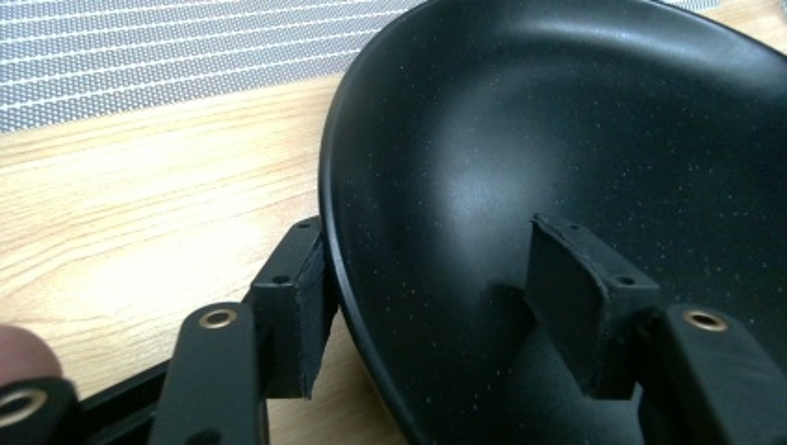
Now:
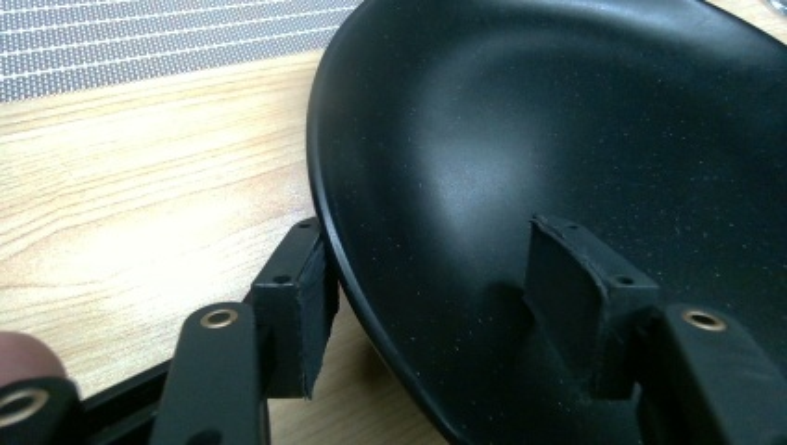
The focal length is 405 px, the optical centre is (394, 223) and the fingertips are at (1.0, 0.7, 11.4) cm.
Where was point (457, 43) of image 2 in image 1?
[474, 72]
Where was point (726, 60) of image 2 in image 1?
[753, 89]
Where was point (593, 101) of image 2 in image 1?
[613, 129]
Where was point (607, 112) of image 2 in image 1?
[630, 144]
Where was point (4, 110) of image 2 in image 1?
[19, 137]
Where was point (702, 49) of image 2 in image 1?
[728, 77]
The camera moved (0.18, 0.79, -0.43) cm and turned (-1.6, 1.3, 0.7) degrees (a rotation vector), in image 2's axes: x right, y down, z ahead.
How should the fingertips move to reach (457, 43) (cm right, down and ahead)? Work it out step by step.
In image 1: (474, 72)
Lens distortion: small
Without the rotation = (474, 72) rotated by (1.6, -1.3, -0.7) degrees = (463, 59)
Disparity in y = 59 − 43 = 16 px
Pixels from centre = 59 − 223 = -164 px
Depth = (focal length × move down − pixels from centre × move ahead) ÷ disparity = (405 × 0.79 − (-164) × (-0.43)) ÷ 16 = (319.95 − 70.52) ÷ 16 = 249.43 ÷ 16 = 15.6 cm
Right of the camera = (x − centre x) × depth ÷ focal length = (457 − 394) × 15.6 ÷ 405 = 2.4 cm
Down from the camera = (y − centre y) × depth ÷ focal length = (43 − 223) × 15.6 ÷ 405 = -6.9 cm
Offset = (right, down, depth) − fingertips = (2.4, -6.9, 15.6) − (1.0, 0.7, 11.4) = (1.4, -7.6, 4.2) cm
Is that point where the fingertips would close? no
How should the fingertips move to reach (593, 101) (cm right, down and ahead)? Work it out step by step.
In image 1: (613, 129)
Lens distortion: small, but there's too little parallax to triangulate reliably
Estimated depth ≈ 18.1 cm
Right of the camera = (x − centre x) × depth ÷ focal length = (593 − 394) × 18.1 ÷ 405 = 8.9 cm
Down from the camera = (y − centre y) × depth ÷ focal length = (101 − 223) × 18.1 ÷ 405 = -5.5 cm
Offset = (right, down, depth) − fingertips = (8.9, -5.5, 18.1) − (1.0, 0.7, 11.4) = (7.9, -6.2, 6.7) cm
Is that point where the fingertips would close? no
